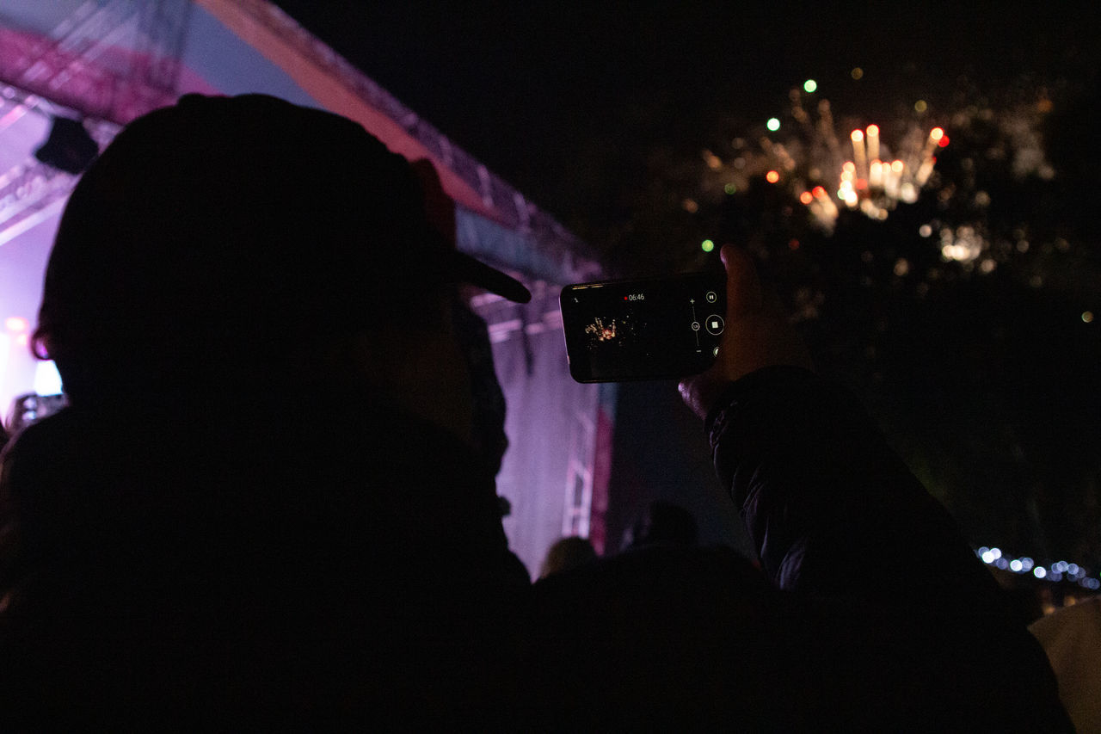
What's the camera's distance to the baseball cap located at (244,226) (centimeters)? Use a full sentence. From the lens, the baseball cap located at (244,226) is about 42.1 centimeters away.
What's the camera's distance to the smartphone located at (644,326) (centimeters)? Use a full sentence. From the lens, the smartphone located at (644,326) is about 67.1 centimeters away.
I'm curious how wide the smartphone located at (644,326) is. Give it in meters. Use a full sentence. The real-world width of the smartphone located at (644,326) is close to 0.084 meters.
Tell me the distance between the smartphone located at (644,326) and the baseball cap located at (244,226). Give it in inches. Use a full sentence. The distance from the smartphone located at (644,326) to the baseball cap located at (244,226) is 13.9 inches.
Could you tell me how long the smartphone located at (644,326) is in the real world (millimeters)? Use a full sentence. The real-world length of the smartphone located at (644,326) comes to approximately 138 millimeters.
